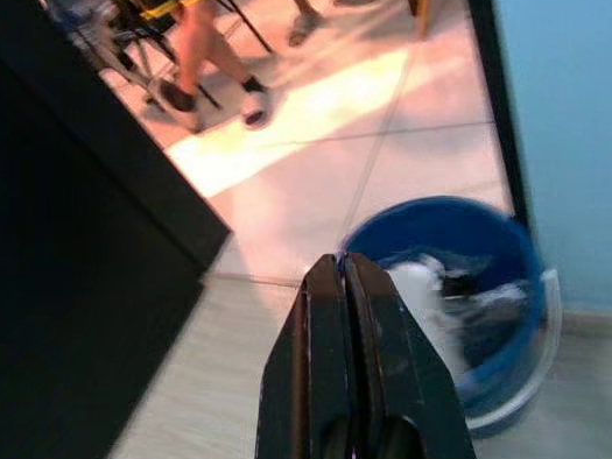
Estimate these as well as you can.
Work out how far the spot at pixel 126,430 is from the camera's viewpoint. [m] 1.04 meters.
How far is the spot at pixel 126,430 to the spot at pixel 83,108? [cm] About 69 centimeters.
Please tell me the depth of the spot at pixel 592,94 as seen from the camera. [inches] Roughly 17 inches from the viewpoint.
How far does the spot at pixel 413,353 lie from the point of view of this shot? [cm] About 8 centimeters from the camera.
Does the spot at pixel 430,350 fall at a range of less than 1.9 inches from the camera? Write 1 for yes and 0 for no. 0
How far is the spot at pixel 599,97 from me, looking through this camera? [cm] 44 centimeters.
